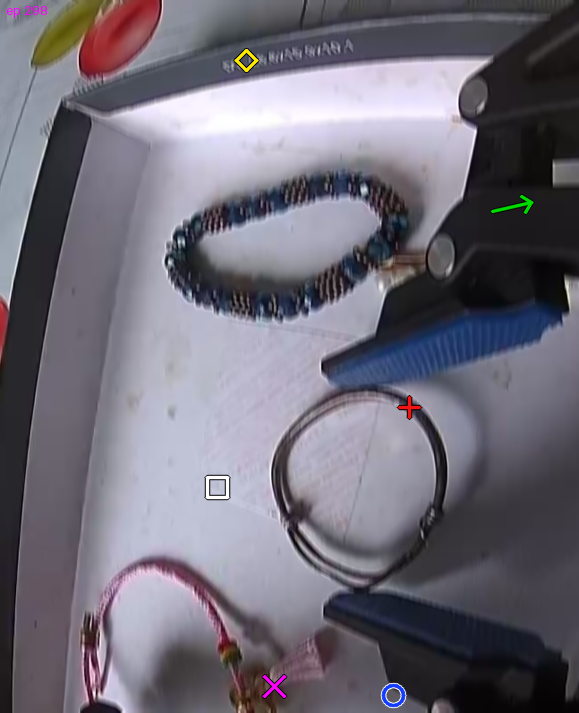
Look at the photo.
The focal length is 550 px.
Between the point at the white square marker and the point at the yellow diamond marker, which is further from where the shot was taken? The point at the white square marker.
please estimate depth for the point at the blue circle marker 11.7cm.
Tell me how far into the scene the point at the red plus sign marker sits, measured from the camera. 12.8cm.
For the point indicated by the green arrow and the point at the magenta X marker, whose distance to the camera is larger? The point at the magenta X marker.
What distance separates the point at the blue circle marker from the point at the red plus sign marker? 7.2cm.
